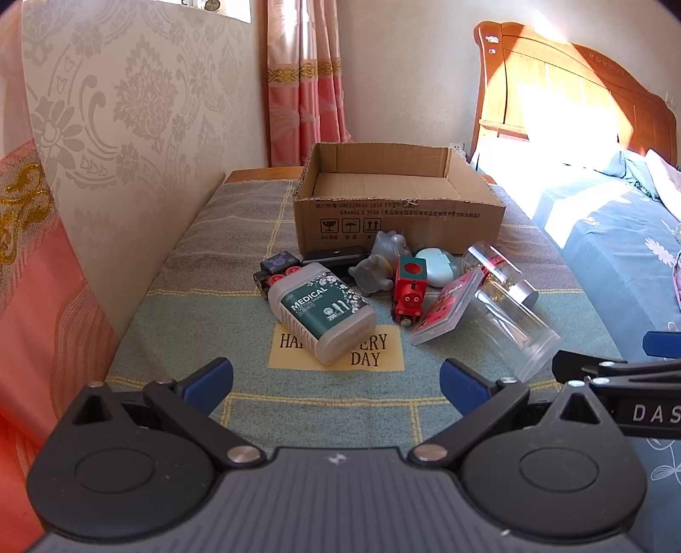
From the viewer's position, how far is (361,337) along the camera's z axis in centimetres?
28.0

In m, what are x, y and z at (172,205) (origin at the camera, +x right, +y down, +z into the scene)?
(-0.236, -0.115, 0.404)

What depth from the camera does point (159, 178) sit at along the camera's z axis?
0.36 metres

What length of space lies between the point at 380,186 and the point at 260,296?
0.29m

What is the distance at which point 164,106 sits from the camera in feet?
1.11

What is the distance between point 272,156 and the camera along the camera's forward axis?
1.00 meters

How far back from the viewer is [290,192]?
520 millimetres

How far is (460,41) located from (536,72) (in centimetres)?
41.0

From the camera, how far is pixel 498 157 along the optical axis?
3.788ft

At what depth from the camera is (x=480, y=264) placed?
318mm

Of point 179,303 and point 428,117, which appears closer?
point 179,303

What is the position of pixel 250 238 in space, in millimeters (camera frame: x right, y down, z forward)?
(-116, -63, 413)

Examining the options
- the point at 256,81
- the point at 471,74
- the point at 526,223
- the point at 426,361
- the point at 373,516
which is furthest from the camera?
the point at 471,74

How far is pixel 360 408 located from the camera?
23.8 centimetres

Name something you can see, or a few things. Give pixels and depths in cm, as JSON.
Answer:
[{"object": "empty cardboard box", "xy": [396, 213], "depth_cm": 34.3}, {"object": "cloth-covered tabletop", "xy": [179, 306], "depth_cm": 32.3}]

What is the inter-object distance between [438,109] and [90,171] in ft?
5.20

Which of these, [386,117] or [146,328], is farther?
[386,117]

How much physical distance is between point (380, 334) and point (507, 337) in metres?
0.12
